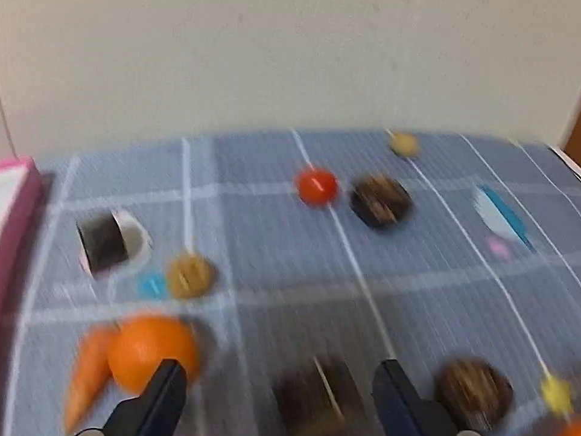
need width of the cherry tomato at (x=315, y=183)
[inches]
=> About 1.2 in
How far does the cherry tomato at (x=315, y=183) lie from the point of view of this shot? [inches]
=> About 10.1 in
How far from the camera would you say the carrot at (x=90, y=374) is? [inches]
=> About 5.9 in
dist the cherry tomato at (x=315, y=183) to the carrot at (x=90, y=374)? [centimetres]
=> About 18.9 cm
